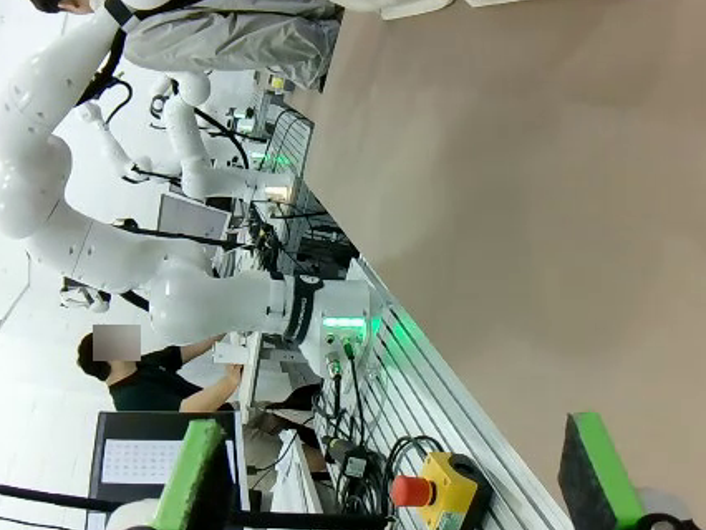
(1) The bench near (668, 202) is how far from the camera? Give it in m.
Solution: The camera is 0.29 metres from the bench near (668, 202).
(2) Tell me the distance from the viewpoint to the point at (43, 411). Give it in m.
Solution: It's roughly 3.51 metres from the lens.
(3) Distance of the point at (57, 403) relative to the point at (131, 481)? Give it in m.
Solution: Straight line: 2.87 metres.
